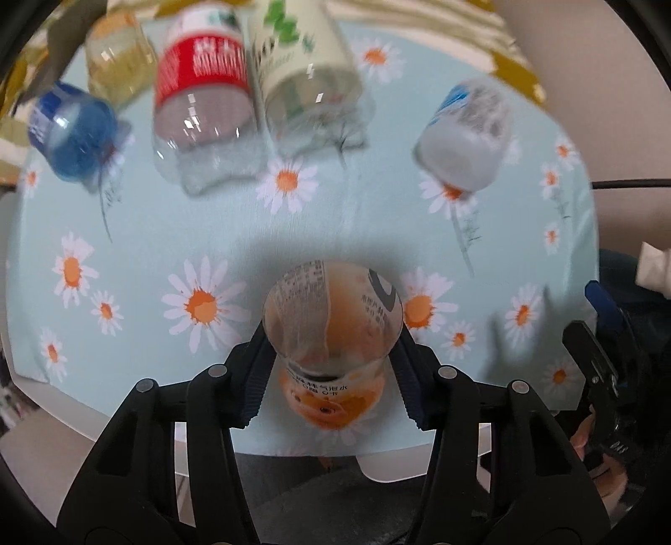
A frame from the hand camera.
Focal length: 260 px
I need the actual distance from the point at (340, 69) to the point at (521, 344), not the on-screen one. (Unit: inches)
Roughly 11.6 inches.
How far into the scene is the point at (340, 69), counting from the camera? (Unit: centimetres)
Approximately 11.3 centimetres.
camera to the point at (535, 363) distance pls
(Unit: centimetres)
I'd estimate 22.0 centimetres.
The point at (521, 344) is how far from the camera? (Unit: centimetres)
Depth: 21.2 centimetres.
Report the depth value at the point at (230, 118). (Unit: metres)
0.115 metres, roughly.
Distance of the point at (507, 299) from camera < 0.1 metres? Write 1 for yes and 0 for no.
0
